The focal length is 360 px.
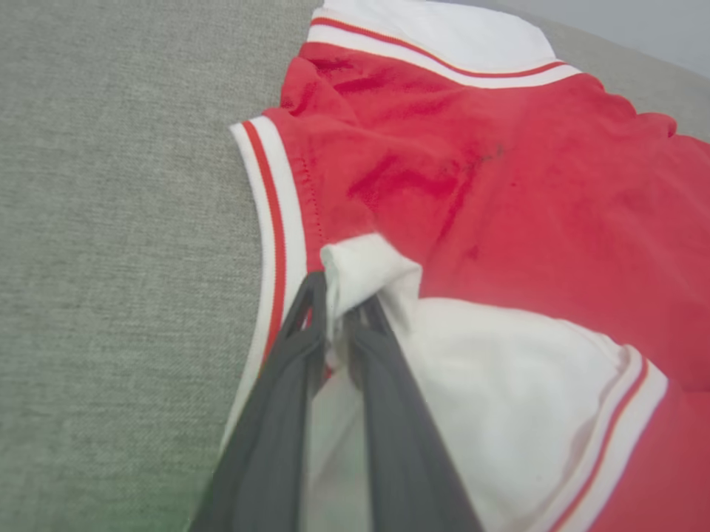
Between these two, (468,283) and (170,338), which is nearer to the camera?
(170,338)

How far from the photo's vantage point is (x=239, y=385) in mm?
110

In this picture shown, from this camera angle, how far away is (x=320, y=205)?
0.133 metres

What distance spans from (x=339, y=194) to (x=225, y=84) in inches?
3.29

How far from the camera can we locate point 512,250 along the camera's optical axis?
0.152 metres

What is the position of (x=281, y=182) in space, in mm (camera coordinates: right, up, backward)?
(-27, 31, -134)

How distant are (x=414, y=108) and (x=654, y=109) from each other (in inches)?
8.22

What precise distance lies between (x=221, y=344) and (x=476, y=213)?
0.110 metres

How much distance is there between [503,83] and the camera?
0.194m

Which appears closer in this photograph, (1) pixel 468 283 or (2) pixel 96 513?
(2) pixel 96 513

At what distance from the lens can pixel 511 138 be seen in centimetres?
17.5

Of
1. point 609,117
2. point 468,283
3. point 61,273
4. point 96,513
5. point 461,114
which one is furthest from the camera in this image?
point 609,117

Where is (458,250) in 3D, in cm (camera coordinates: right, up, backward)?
(4.0, 0.6, -14.4)

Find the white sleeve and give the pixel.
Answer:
(474,369)

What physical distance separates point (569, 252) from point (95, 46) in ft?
0.756

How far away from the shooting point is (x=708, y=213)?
0.196m

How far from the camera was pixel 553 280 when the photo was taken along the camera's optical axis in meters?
0.150

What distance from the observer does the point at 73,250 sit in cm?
11.5
